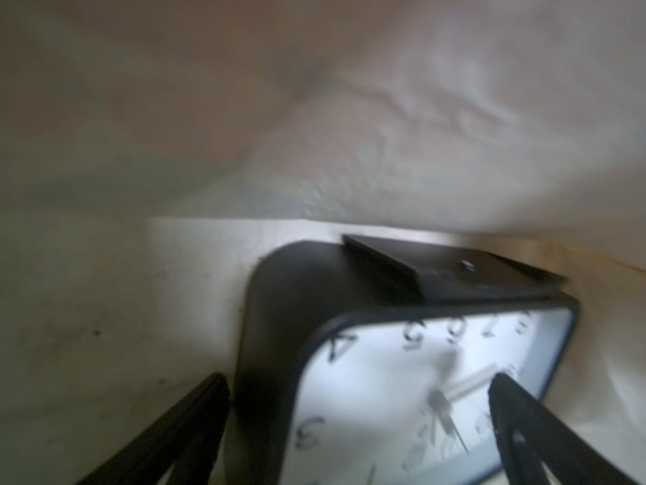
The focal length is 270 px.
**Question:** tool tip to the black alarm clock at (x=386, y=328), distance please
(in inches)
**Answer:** 1.0 in

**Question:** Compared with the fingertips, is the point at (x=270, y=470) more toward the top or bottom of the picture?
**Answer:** bottom

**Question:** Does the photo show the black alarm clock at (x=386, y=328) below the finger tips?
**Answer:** no

